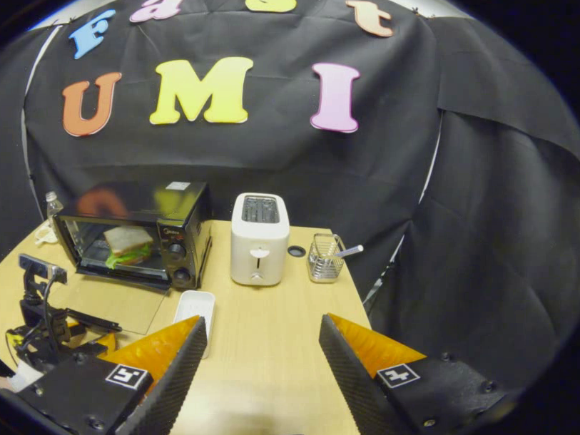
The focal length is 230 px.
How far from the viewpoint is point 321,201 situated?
0.85m

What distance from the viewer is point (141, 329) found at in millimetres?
318

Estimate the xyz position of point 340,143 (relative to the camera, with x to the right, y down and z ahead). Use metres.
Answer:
(0.184, -0.293, 0.759)

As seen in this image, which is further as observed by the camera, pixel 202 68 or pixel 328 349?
pixel 202 68

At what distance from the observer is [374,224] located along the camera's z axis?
908 mm

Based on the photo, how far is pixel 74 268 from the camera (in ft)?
1.30

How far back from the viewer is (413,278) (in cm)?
81.2

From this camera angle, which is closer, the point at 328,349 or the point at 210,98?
the point at 328,349

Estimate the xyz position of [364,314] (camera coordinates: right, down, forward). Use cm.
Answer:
(17.0, 23.5, 44.3)

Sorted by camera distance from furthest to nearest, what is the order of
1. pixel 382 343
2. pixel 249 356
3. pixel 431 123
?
pixel 431 123, pixel 249 356, pixel 382 343

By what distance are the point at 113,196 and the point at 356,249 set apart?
0.57 meters

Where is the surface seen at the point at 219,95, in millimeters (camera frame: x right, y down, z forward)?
(-221, -478, 658)

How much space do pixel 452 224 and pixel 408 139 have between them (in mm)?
382

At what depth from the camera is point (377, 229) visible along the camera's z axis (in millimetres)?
919

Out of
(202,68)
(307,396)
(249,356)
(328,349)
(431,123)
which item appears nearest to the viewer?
(328,349)

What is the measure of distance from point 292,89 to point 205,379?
0.90 meters

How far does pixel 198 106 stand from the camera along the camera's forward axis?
2.187 ft

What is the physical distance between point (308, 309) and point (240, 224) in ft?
0.81

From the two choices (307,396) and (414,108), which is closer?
(307,396)

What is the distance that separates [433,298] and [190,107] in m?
1.16

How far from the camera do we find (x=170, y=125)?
2.220 feet

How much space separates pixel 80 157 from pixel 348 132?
1078mm

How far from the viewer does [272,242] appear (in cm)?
44.3
